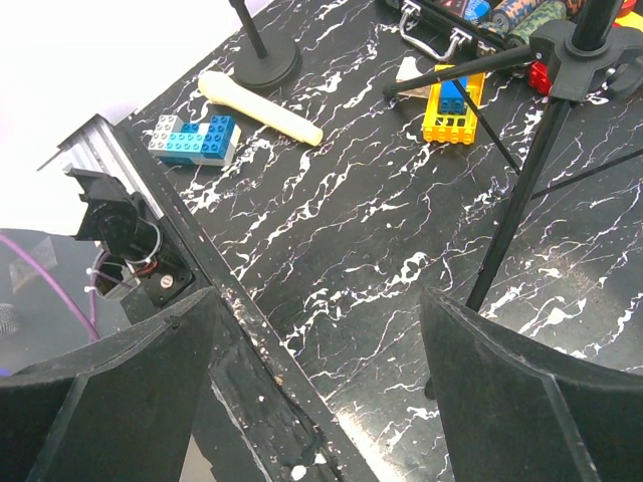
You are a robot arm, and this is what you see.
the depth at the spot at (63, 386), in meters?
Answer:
0.061m
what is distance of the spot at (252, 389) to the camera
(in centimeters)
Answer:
47.8cm
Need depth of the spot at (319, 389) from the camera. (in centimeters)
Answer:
45.4cm
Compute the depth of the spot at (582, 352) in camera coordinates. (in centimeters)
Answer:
39.8cm
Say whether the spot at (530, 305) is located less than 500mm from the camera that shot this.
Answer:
Yes
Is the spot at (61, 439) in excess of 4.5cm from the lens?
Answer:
Yes
